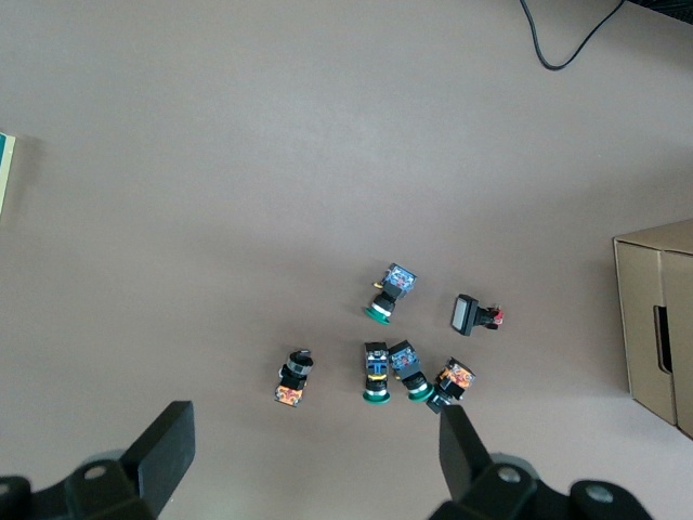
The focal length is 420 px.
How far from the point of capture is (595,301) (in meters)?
0.586

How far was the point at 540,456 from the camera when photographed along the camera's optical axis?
623 mm

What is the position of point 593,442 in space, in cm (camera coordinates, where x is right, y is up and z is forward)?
(36.7, -27.1, 62.2)

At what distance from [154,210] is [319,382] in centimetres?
32.6

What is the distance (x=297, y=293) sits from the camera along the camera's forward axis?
1.883 ft

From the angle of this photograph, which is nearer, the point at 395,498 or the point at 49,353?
the point at 49,353

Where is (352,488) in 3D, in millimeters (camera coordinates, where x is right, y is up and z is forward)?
(5, -339, 624)

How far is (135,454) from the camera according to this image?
115 millimetres

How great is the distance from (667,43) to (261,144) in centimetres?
53.7

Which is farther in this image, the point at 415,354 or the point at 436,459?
the point at 436,459

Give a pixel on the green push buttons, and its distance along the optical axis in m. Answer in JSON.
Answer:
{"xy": [383, 362], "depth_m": 0.558}

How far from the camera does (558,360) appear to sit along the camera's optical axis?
0.599m

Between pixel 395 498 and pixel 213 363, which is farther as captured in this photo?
pixel 395 498

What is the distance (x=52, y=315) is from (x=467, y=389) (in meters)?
0.589

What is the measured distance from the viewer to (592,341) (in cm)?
59.6

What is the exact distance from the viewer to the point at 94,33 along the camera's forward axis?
51.4cm

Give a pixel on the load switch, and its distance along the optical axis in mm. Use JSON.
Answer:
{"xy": [5, 172], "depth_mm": 533}

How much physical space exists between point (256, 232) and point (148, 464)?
18.07 inches

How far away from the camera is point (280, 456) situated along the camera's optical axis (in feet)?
2.010
